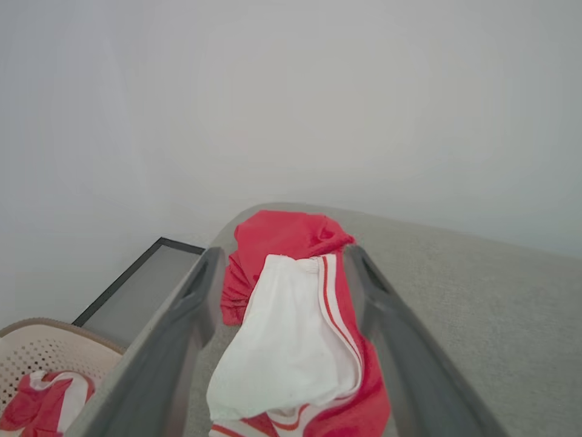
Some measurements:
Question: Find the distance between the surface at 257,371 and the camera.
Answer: 194 mm.

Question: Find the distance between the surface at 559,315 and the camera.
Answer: 314 mm.

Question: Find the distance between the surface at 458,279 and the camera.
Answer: 357 mm.

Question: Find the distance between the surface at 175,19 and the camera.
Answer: 534 mm.

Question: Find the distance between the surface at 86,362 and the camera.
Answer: 568 mm.

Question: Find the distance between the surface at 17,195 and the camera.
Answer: 500 mm.

